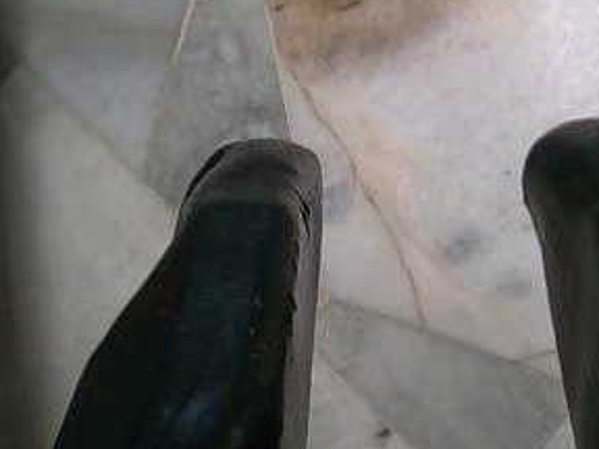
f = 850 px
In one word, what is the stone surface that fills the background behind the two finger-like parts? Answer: Floor
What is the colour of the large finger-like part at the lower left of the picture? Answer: Black
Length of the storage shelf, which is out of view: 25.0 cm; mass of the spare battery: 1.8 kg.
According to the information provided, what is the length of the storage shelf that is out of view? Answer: 25.0 cm
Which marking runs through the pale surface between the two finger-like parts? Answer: A thin, curving vein runs through the pale surface between the two finger-like parts.
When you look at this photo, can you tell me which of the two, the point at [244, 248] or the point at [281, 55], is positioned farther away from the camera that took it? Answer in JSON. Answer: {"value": "point at [281, 55]"}
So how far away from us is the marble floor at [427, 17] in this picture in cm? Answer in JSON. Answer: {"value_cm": 60.5}
